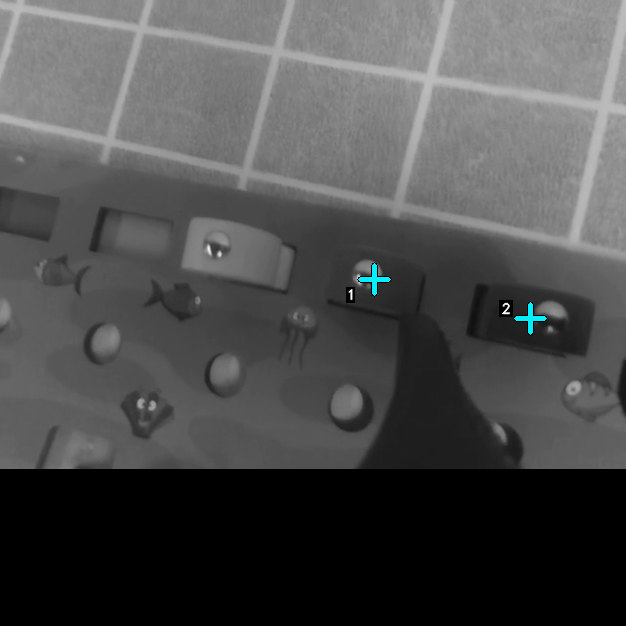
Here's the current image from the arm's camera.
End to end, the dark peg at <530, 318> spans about 3.0 cm.
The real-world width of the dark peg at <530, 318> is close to 1.4 cm.
